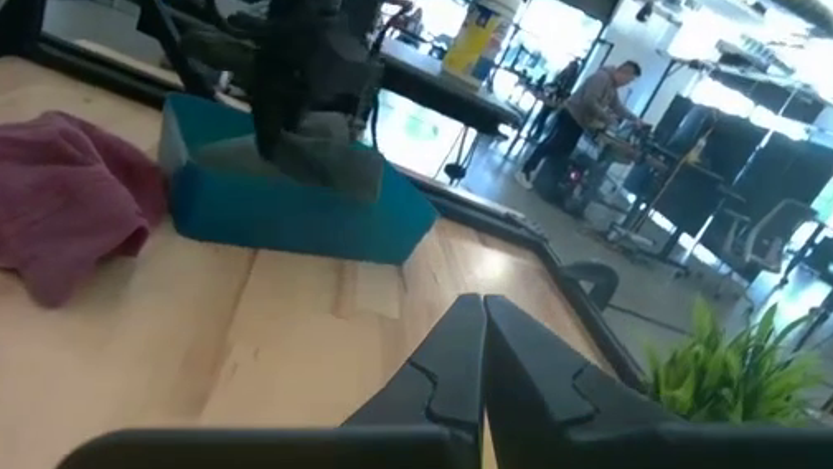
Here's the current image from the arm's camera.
From the camera's perspective, should a hand pushing the maroon hat sideways away from the gripper start on its left or right side?
right
To measure how far the maroon hat is from the gripper, holding the tape's zero end at the maroon hat, which way would the tape run as seen from the camera, left or right?
right
If the gripper's lateral error is its position minus the potted plant's, with rightward positive in the camera view, is that error positive or negative?
negative
Scanning this photo from bottom to top, which do you reach first, the maroon hat or the potted plant?
the potted plant
